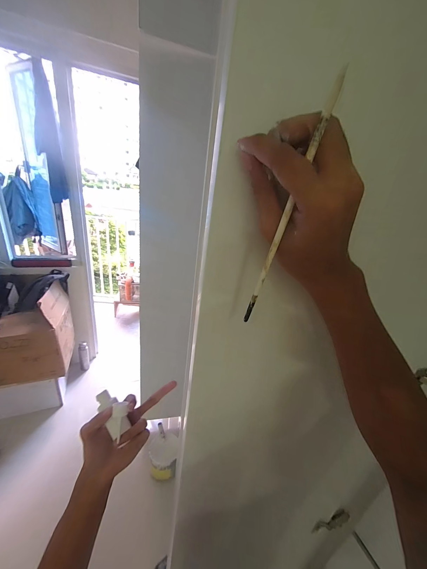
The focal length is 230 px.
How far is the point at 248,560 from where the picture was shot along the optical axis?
0.959 metres

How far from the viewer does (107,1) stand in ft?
4.361

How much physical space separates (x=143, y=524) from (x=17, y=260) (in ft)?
5.809

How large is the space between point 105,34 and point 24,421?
246.3 centimetres

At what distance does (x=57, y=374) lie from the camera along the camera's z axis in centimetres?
154.8

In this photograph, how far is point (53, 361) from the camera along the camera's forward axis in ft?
4.901

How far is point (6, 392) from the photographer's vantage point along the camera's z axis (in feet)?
4.751

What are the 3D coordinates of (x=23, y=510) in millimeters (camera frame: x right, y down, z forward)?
(-985, 1173, 1202)

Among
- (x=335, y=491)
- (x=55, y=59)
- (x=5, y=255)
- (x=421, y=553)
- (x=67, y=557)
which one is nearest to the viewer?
(x=421, y=553)

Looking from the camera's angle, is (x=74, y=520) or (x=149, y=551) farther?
(x=149, y=551)

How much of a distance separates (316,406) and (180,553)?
1149 mm

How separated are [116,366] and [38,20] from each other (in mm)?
2334

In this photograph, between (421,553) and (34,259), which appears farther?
(34,259)

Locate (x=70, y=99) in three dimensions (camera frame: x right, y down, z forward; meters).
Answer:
(-0.818, -1.061, 1.329)

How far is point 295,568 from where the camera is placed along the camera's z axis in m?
0.883

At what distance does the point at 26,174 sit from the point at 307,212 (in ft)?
7.006

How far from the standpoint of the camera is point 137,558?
1.143 meters

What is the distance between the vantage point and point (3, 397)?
57.19 inches

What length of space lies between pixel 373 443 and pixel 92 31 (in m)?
2.198

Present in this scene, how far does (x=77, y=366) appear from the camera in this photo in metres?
1.879

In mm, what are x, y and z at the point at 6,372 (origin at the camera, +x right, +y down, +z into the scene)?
(-1225, 521, 1377)

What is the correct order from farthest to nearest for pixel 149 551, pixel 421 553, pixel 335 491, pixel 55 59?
pixel 55 59, pixel 149 551, pixel 335 491, pixel 421 553

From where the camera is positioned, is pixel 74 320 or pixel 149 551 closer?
pixel 149 551
